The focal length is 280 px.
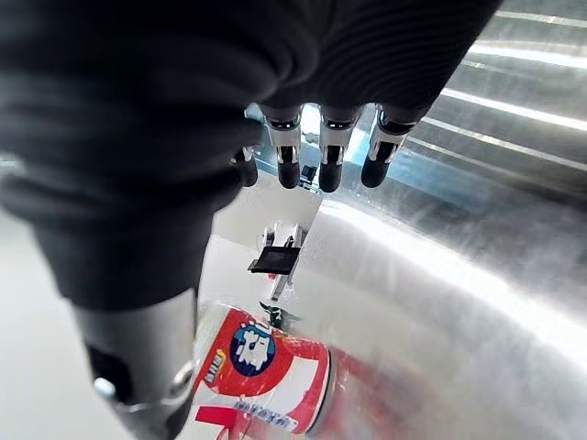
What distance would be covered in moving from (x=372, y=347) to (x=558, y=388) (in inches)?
5.12

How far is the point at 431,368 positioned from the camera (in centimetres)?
19.3

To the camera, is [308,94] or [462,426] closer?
[308,94]

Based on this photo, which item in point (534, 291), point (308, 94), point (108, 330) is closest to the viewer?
point (108, 330)

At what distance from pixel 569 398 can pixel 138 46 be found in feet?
0.661

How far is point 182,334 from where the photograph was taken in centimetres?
7.0

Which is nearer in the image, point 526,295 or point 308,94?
point 308,94

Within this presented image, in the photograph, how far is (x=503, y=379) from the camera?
0.152 metres

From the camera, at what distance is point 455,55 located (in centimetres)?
7.1

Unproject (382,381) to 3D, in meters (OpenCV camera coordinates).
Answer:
(0.077, 0.120, 0.220)

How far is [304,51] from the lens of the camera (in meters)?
0.062

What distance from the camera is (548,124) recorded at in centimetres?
16.8

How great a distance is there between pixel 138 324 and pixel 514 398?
0.608ft

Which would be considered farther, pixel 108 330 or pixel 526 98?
pixel 526 98

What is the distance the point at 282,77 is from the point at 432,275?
21.1 centimetres

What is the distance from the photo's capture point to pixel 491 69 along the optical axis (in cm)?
20.2

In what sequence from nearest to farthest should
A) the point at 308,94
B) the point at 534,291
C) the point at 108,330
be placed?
the point at 108,330, the point at 308,94, the point at 534,291

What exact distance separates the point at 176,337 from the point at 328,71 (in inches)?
3.19

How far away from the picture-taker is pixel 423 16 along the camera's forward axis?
6.0 centimetres

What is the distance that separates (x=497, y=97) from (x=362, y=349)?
0.227 m

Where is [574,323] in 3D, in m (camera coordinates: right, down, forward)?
(0.143, 0.046, 0.134)

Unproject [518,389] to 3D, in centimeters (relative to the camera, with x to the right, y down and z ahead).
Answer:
(12.2, 8.3, 14.3)

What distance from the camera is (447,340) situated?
0.193m
